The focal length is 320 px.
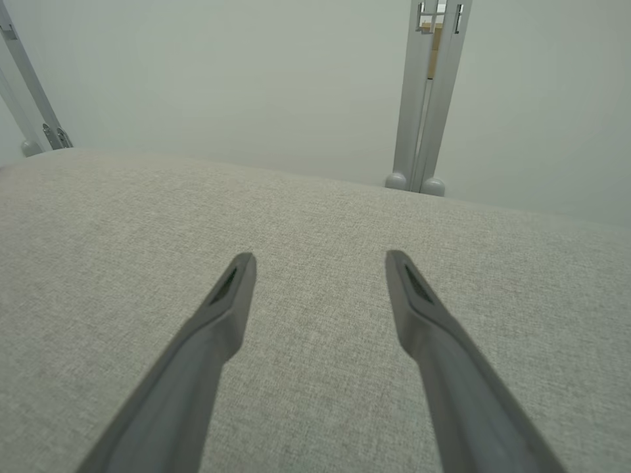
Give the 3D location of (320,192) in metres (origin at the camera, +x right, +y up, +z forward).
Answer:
(0.005, 0.044, 0.322)

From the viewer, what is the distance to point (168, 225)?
0.268 m

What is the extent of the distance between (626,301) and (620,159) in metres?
0.400

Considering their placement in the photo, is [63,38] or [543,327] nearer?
[543,327]

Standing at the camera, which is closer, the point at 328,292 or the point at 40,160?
the point at 328,292

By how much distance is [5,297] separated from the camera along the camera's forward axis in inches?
8.25

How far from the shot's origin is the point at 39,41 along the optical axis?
0.759 meters

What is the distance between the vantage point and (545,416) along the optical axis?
144 mm

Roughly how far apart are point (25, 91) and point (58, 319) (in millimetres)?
962

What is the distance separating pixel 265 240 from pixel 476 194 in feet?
1.545

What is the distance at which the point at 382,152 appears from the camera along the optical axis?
600 millimetres

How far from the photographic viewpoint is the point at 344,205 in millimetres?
294

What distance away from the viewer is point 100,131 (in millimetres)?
870

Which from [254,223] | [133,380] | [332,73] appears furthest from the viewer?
[332,73]

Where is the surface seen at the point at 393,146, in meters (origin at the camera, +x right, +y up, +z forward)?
(0.141, 0.162, 0.589)

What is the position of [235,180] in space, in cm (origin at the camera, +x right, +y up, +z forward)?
(-8.5, 5.9, 34.5)

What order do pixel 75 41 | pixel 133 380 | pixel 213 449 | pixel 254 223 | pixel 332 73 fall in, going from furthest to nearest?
pixel 75 41
pixel 332 73
pixel 254 223
pixel 133 380
pixel 213 449

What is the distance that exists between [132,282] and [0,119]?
89.8cm

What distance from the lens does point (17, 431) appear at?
0.469 feet

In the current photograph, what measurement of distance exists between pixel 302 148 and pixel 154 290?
0.508m

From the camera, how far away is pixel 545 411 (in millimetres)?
145

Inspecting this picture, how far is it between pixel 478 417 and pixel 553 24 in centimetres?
54.1

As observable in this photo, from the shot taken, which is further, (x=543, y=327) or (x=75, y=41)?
(x=75, y=41)
